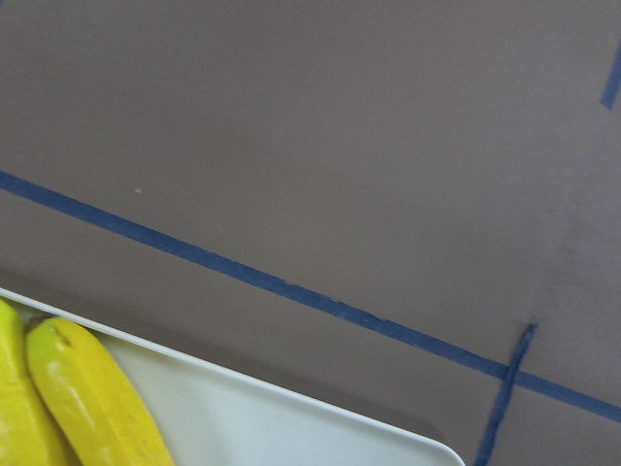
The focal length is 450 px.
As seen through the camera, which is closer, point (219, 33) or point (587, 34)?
point (219, 33)

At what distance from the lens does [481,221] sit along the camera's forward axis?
308mm

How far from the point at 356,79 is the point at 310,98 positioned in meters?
0.035

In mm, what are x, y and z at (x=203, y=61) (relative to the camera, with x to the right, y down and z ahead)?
(-69, -111, 289)

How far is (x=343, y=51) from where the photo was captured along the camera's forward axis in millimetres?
301

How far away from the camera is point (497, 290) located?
1.007 feet

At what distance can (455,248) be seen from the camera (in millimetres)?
305

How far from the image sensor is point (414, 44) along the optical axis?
0.309 metres

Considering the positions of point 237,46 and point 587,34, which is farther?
point 587,34

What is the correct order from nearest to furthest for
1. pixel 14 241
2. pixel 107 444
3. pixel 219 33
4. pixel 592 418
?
pixel 107 444 < pixel 14 241 < pixel 219 33 < pixel 592 418

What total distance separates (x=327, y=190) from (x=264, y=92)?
2.97 inches

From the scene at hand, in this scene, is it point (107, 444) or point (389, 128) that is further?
point (389, 128)

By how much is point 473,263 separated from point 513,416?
106 mm

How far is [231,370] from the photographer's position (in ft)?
0.895

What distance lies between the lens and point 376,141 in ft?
0.989

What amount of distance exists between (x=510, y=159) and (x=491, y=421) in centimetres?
17.9

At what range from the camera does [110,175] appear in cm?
27.7

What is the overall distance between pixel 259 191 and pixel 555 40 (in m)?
0.240

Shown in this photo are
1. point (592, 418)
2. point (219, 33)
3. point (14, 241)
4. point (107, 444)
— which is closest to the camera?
point (107, 444)

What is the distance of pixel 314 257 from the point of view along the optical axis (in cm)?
29.1

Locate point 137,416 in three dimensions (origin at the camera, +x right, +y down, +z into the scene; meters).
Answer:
(-0.098, 0.102, 0.254)

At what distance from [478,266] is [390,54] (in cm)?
15.5

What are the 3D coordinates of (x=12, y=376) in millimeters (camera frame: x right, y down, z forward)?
(-162, 76, 243)
